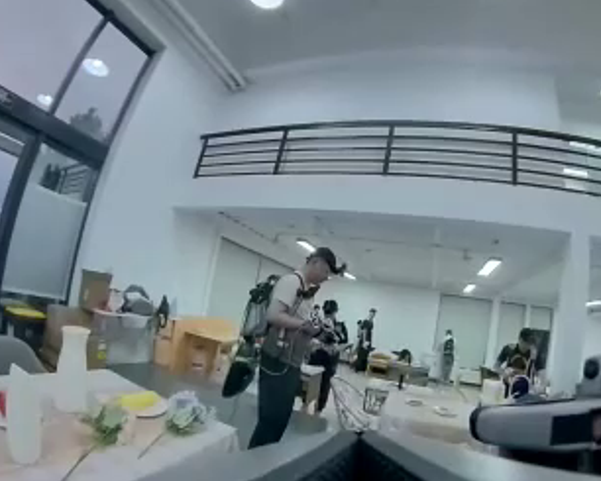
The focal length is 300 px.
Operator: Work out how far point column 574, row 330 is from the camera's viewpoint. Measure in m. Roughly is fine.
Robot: 2.03 metres
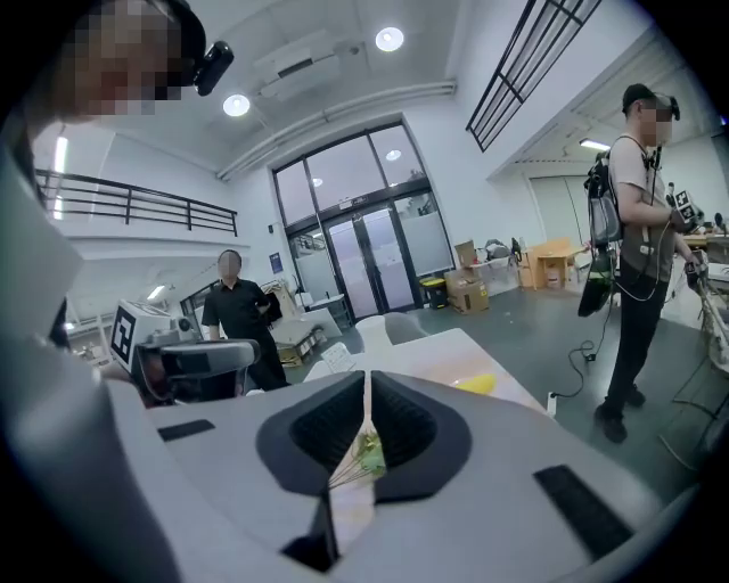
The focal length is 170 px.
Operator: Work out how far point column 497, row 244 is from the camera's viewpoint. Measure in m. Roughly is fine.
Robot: 2.62 metres
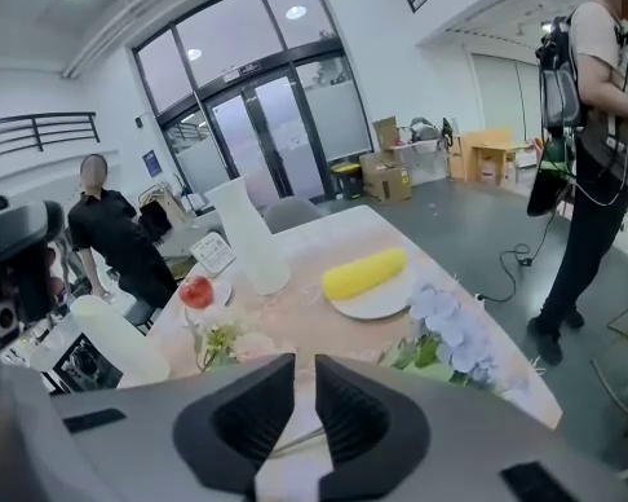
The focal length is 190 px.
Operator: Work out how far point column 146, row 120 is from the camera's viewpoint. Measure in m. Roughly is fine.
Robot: 2.38 metres
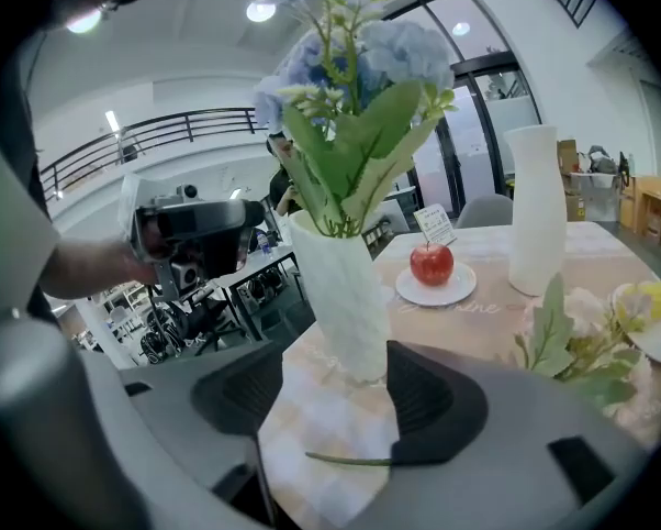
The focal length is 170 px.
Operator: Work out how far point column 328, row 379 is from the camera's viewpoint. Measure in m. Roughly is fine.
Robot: 0.20 metres
